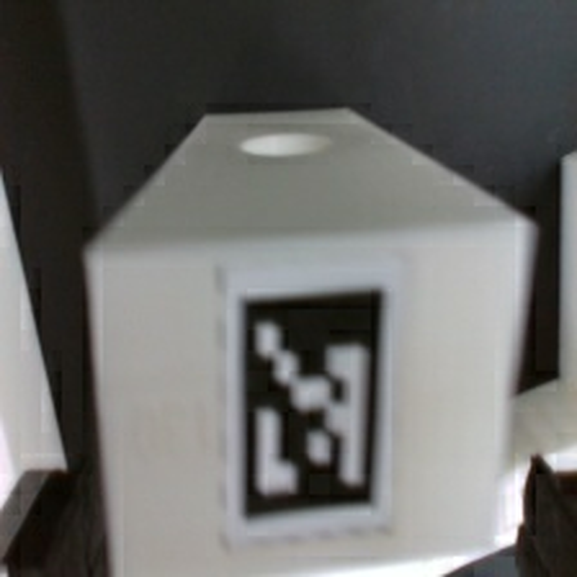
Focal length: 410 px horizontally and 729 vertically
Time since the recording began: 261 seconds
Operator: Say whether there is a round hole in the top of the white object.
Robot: Yes, there is.
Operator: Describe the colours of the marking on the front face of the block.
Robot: White blocky shapes on black
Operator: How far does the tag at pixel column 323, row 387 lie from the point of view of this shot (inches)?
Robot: roughly 2.2in
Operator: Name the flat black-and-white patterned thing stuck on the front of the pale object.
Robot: A fiducial marker tag
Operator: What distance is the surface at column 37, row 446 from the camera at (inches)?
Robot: roughly 6.5in
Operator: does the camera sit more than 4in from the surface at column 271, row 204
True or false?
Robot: false
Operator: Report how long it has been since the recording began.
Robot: 261 seconds
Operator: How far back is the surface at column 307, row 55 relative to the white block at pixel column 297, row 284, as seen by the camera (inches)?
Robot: roughly 4.4in
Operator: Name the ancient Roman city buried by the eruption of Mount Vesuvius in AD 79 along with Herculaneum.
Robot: Pompeii
